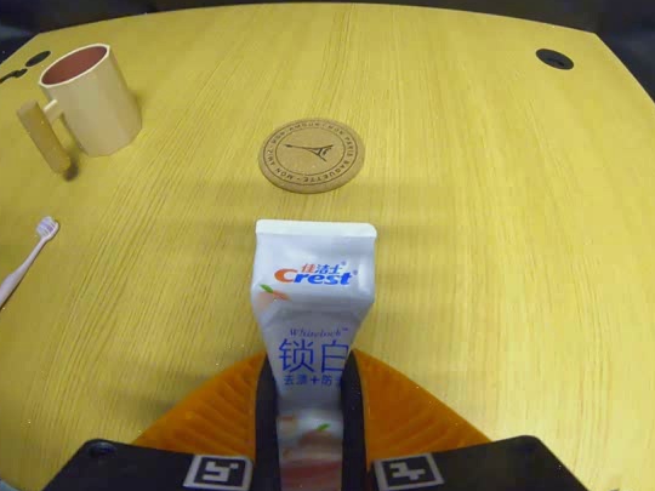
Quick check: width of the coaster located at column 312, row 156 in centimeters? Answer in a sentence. Side to side, the width of the coaster located at column 312, row 156 is about 9.2 centimeters.
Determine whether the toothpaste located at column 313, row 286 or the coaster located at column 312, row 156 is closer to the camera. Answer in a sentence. Of the toothpaste located at column 313, row 286 and the coaster located at column 312, row 156, the lower depth value goes to the toothpaste.
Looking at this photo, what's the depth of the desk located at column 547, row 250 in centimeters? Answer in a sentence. The depth of the desk located at column 547, row 250 is 25.9 centimeters.
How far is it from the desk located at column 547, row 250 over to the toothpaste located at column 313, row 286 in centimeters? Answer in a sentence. The direct distance between the desk located at column 547, row 250 and the toothpaste located at column 313, row 286 works out to 24.0 centimeters.
